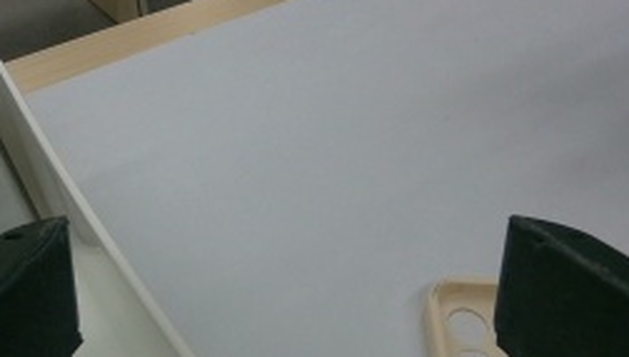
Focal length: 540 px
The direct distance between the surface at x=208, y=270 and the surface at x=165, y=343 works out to 5 in.
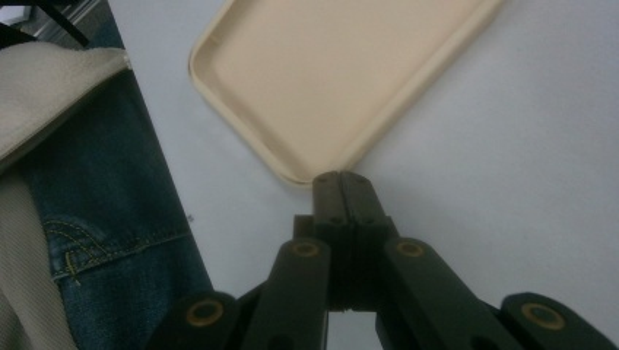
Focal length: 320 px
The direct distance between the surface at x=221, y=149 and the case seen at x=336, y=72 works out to 2 in.
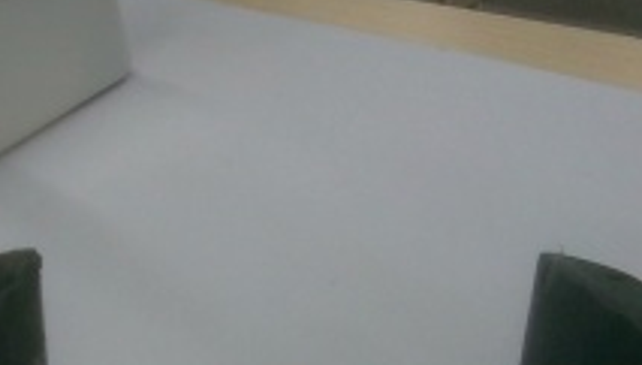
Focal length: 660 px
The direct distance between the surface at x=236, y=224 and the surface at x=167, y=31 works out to 10 in.
